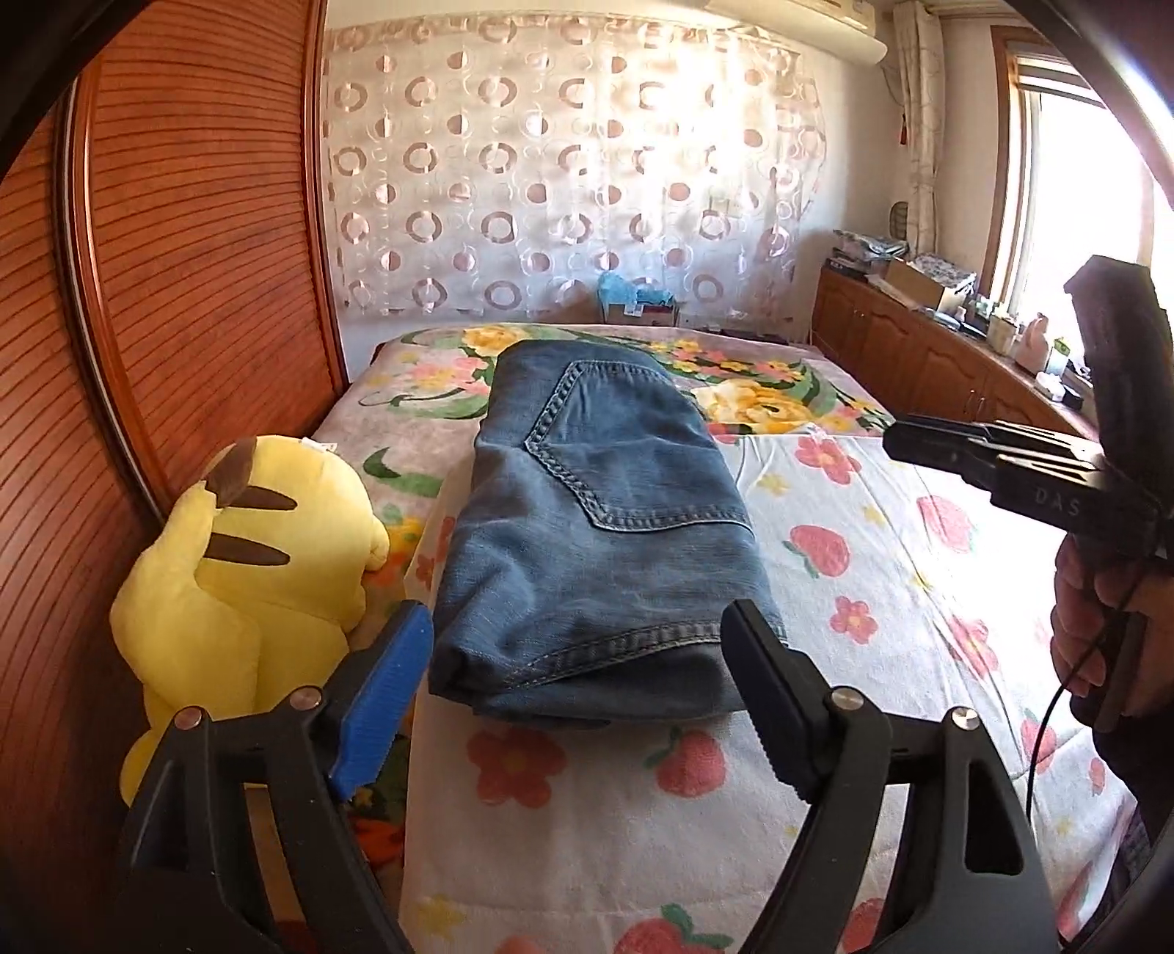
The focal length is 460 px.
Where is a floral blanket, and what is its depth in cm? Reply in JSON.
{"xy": [405, 422], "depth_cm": 80.5}
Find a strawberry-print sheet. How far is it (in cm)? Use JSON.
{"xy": [625, 839], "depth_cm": 14.5}
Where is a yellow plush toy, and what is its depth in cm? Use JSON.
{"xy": [242, 604], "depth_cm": 31.9}
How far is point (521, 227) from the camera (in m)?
1.75
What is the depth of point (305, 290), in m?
0.84
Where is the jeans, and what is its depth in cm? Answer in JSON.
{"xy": [601, 548], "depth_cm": 21.2}
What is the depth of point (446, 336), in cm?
123.8
